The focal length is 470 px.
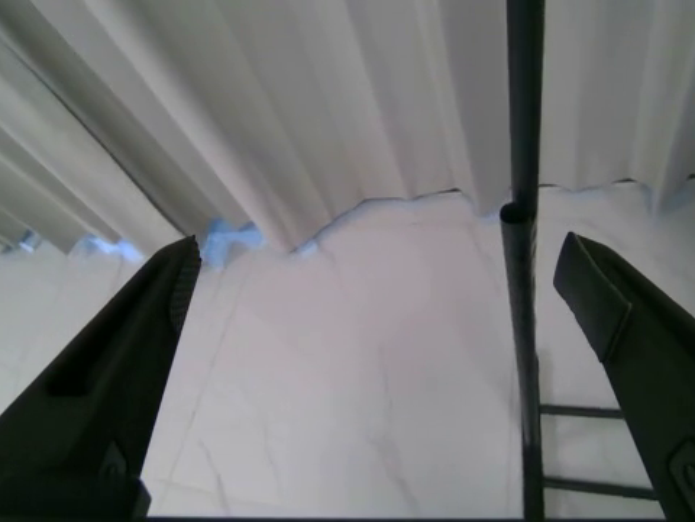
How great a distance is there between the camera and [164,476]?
113.9 centimetres

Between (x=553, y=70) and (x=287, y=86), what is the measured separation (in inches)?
22.62

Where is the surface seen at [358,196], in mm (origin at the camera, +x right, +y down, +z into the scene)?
(32, -191, 1411)

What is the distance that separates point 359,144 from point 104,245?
1.008 m

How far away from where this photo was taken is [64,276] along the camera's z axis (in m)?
1.628

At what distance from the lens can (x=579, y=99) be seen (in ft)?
3.399

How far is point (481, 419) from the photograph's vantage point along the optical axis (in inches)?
39.88

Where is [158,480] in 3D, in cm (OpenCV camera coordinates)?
(-46.0, 53.5, 112.9)

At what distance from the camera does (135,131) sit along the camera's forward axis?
112.4 cm

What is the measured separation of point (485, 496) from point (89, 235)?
60.37 inches

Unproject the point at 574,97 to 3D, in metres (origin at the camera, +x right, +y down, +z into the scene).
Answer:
(0.496, -0.357, 1.034)

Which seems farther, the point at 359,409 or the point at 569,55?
the point at 359,409

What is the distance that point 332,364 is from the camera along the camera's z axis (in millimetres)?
1179

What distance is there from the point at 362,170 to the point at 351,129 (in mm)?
153

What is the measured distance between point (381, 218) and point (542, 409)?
26.33 inches

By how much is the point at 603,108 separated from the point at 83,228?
60.98 inches

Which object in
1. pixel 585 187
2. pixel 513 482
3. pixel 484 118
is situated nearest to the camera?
pixel 513 482

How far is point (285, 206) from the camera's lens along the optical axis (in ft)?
4.194

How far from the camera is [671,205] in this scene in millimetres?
1163

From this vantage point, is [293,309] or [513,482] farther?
[293,309]

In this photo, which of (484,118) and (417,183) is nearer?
(484,118)

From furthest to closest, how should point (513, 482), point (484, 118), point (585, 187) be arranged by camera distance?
point (585, 187) > point (484, 118) > point (513, 482)

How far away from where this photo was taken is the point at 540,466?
2.986 feet
